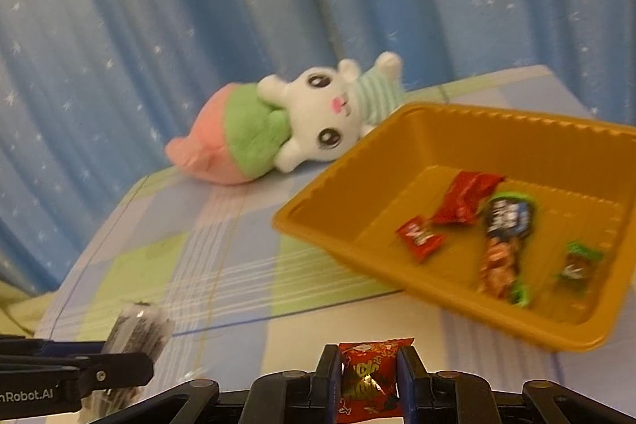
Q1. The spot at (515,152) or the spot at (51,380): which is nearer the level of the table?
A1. The spot at (515,152)

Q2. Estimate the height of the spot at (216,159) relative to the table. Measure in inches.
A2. Around 2.7 in

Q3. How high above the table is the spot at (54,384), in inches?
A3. Around 6.5 in

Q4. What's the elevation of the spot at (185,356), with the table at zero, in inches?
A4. Around 0.0 in

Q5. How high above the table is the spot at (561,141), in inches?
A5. Around 2.0 in

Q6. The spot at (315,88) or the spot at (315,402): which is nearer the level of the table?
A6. The spot at (315,88)

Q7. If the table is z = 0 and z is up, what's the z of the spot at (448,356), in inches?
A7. Around 0.0 in

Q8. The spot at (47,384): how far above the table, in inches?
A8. Around 6.6 in

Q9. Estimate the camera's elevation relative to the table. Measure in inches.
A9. Around 9.8 in

